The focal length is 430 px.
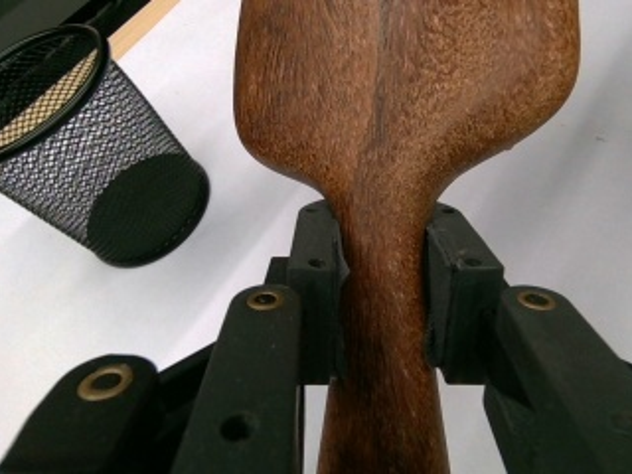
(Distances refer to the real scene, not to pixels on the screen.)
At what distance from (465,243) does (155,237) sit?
0.664 ft

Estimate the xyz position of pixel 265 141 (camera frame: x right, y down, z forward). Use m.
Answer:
(-0.012, -0.024, 0.107)

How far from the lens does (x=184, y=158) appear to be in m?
0.256

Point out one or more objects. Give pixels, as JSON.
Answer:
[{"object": "mesh cup", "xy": [68, 149]}]

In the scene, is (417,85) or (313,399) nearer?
(417,85)

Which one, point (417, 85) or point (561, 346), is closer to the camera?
point (561, 346)

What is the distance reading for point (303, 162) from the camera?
0.105 m

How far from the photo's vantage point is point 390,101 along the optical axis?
0.317ft

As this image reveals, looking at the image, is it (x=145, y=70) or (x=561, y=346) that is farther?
(x=145, y=70)

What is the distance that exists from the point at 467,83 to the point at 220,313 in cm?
17.2

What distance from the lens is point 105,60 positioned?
19.4 centimetres

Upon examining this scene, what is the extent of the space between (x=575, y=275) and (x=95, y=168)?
0.221 metres

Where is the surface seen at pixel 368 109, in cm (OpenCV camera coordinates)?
(1.2, -2.9, 9.8)

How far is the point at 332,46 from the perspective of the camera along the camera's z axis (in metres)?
0.100

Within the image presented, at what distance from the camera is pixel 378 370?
8.9 cm

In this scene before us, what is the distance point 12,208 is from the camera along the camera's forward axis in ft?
1.069

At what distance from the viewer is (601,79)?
0.224m

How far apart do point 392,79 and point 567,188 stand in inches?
5.78
